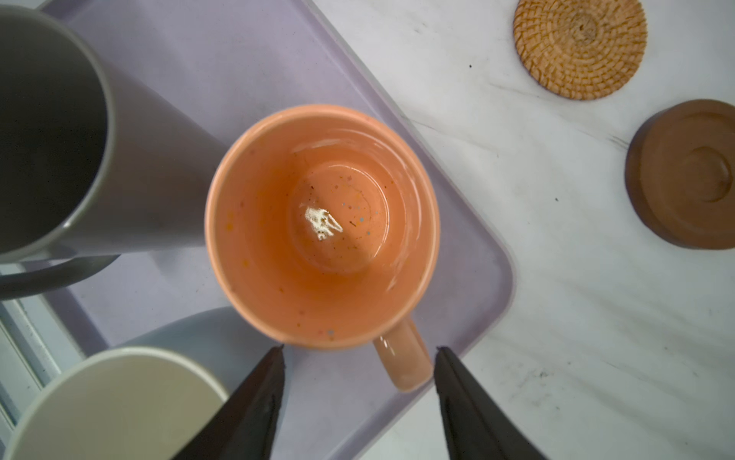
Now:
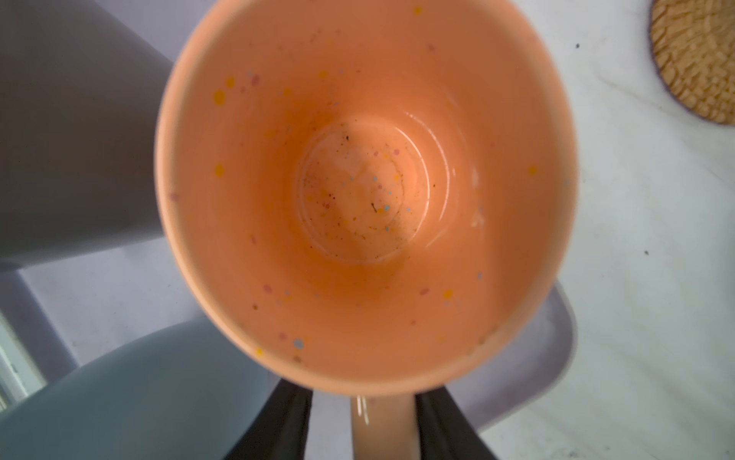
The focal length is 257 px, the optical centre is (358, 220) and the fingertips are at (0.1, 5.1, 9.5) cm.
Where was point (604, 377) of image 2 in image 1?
[549, 302]
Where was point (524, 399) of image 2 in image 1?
[485, 328]
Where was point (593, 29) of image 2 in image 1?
[478, 53]
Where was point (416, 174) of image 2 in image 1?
[370, 186]
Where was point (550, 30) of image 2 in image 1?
[449, 60]
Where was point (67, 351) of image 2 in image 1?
[100, 334]
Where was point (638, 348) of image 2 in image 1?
[569, 274]
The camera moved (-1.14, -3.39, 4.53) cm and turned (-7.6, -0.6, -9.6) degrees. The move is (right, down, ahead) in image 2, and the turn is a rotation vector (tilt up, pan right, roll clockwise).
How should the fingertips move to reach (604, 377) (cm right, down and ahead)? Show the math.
Same point in image 1: (549, 302)
Lens distortion: small
Without the rotation = (549, 302) rotated by (7.6, 0.6, 9.6) degrees = (532, 296)
Disparity in y = 296 - 377 = -81 px
Pixels from centre = 296 - 220 = 76 px
Depth = (focal length * move down - pixels from centre * move ahead) / disparity = (257 * (-3.39) - 76 * 4.53) / (-81) = (-871.23 - 344.28) / (-81) = -1215.51 / (-81) = 15.0 cm
Right of the camera ~ 14.4 cm
Down from the camera ~ 8.5 cm
From the fingertips = (right, down, depth) - fingertips = (14.4, 8.5, 15.0) - (0.1, 5.1, 9.5) = (14.3, 3.4, 5.5) cm
Would closing now pinch that exact spot? no
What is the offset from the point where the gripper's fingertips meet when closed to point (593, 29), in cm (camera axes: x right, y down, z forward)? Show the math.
Same point in image 1: (478, 53)
Lens distortion: small
Without the rotation = (478, 53) rotated by (7.6, 0.6, 9.6) degrees = (525, 25)
Disparity in x = 525 - 593 = -68 px
Pixels from centre = 525 - 358 = 167 px
Depth = (focal length * move right - pixels from centre * move ahead) / disparity = (257 * (-1.14) - 167 * 4.53) / (-68) = (-292.98 - 756.51) / (-68) = -1049.49 / (-68) = 15.4 cm
Right of the camera ~ 14.1 cm
Down from the camera ~ -10.7 cm
From the fingertips = (right, down, depth) - fingertips = (14.1, -10.7, 15.4) - (0.1, 5.1, 9.5) = (14.0, -15.8, 5.9) cm
Would closing now pinch that exact spot? no
